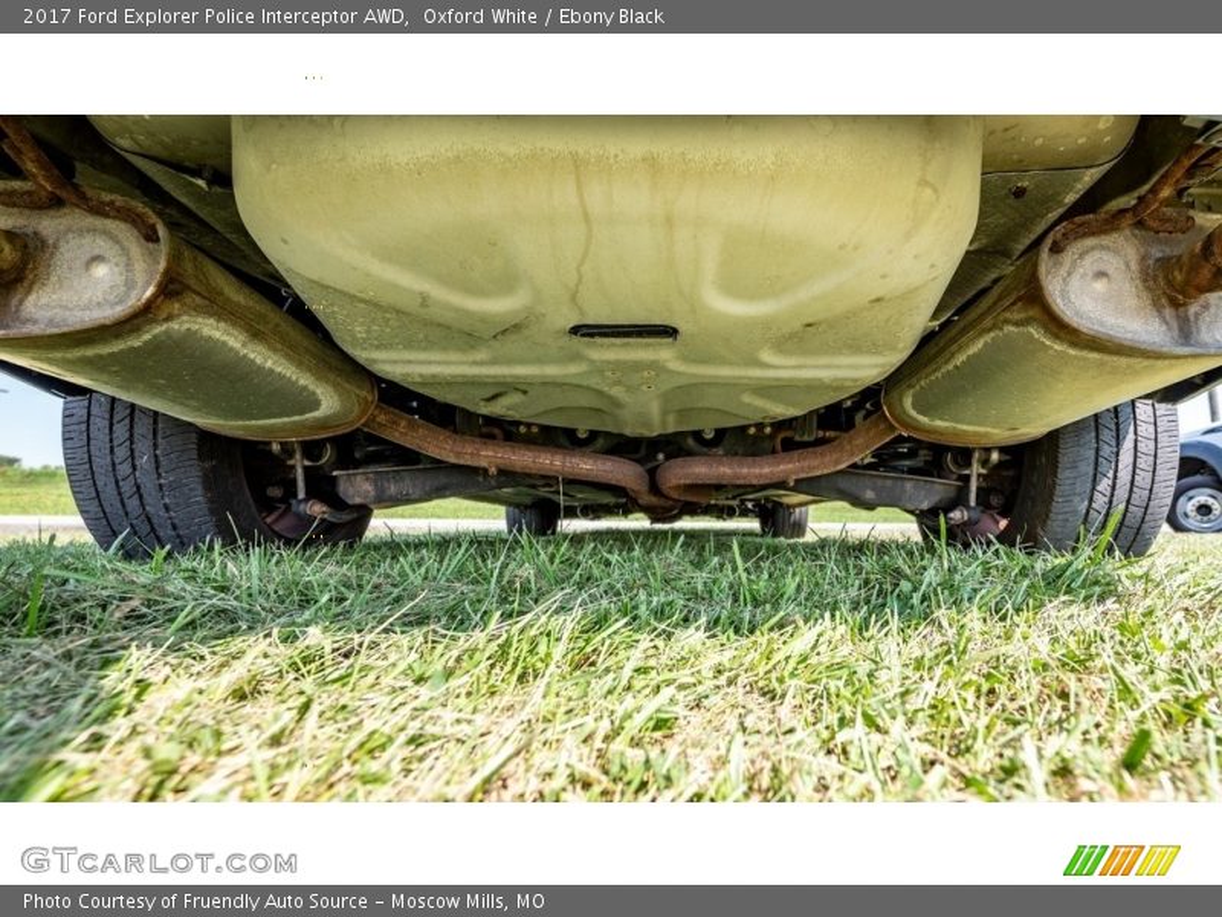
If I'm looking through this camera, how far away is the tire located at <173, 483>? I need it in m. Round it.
Roughly 1.18 metres from the viewpoint.
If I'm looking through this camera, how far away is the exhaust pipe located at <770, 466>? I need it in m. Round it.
Roughly 1.21 metres from the viewpoint.
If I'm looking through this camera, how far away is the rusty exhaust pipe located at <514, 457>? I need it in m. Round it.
Roughly 1.17 metres from the viewpoint.
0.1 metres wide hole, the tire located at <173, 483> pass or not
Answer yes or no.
no
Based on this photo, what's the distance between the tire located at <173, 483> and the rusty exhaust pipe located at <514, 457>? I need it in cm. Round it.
I get 48 centimetres.
